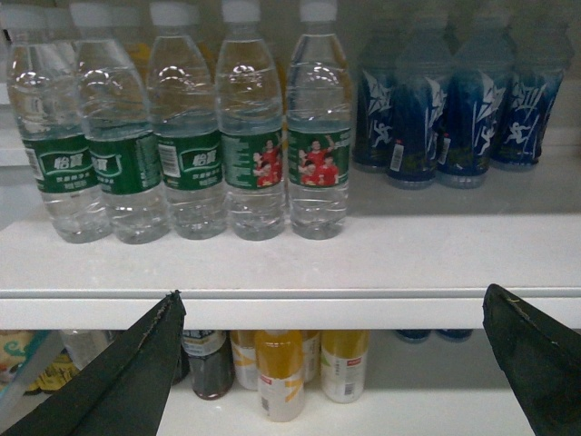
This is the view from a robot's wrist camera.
The white shelf near (363, 310) lies at roughly 32.1 cm from the camera.
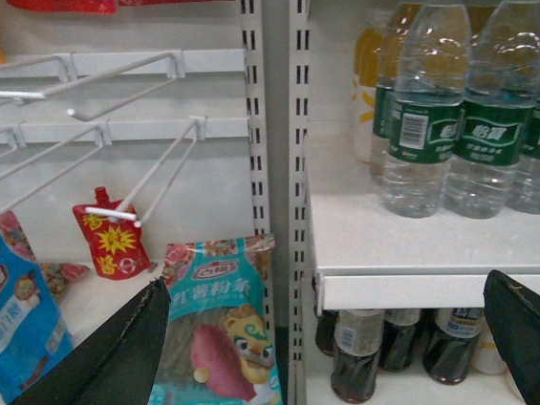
The red pouch near (115, 244) lies at roughly 66.0 cm from the camera.
